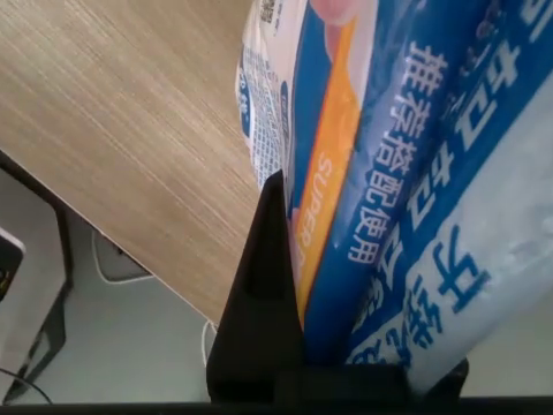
### The point at 380,223 is less than 0.03 metres from camera, true?
no

### In three-dimensional space, how far apart are the point at 55,276 and the point at 98,287? Use a full sentence.
Taking depth into account, the point at 55,276 and the point at 98,287 are 0.095 metres apart.

### Ranking the point at 294,317 and the point at 55,276 by distance from the camera, which comes out farther? Use a full sentence.
Measured from the camera, the farther of the point at 294,317 and the point at 55,276 is the point at 55,276.

### Estimate the camera's range to the point at 143,378. Use a full sentence.
From where the picture was taken, the point at 143,378 is about 0.898 metres away.

### dist the point at 380,223 to the point at 294,317? Use a full sentence.
A string stretched from the point at 380,223 to the point at 294,317 would measure 0.032 metres.

### Does the camera see the point at 98,287 from a shorter distance than the point at 348,217?
no

